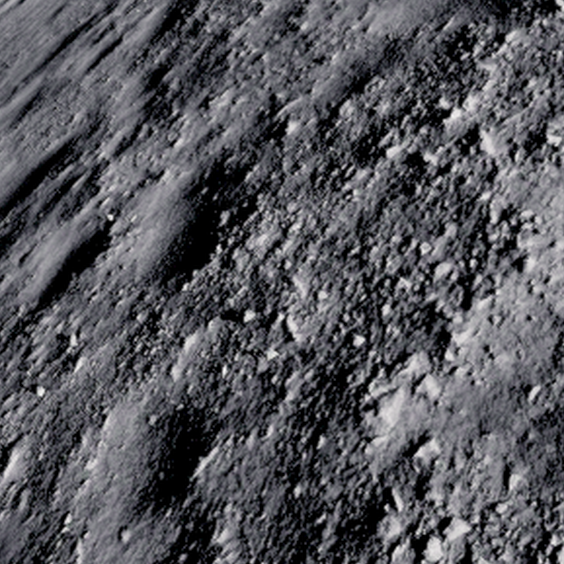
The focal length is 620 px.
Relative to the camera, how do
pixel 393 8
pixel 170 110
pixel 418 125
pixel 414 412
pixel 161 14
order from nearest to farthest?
pixel 414 412, pixel 418 125, pixel 393 8, pixel 170 110, pixel 161 14

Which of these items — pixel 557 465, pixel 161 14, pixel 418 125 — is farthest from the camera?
pixel 161 14

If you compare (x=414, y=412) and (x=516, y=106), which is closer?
(x=414, y=412)

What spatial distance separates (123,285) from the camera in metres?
3.42

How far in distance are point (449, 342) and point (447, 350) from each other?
0.10ft

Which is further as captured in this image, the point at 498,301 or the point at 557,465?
the point at 498,301

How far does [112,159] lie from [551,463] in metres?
4.03

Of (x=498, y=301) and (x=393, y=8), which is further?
(x=393, y=8)

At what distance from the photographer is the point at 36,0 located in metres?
12.6

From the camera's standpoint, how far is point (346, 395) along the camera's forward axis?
2120 millimetres

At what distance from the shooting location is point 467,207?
2451 millimetres

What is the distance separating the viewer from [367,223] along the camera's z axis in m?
2.70

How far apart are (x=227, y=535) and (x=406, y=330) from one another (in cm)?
91

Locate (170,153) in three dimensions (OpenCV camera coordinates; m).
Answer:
(-0.78, -0.87, 4.32)

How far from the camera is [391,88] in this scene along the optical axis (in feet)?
11.0

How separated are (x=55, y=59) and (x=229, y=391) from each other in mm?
7383

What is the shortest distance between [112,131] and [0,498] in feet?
11.1

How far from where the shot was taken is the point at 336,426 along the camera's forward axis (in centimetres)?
205

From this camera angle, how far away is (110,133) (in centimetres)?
524

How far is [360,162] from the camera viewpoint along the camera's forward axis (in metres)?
3.04

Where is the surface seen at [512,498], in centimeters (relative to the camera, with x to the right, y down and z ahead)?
(59, 57, 162)

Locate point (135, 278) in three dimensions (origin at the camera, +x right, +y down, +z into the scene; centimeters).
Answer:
(-82, -1, 341)

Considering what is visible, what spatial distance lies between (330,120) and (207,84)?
5.58 feet
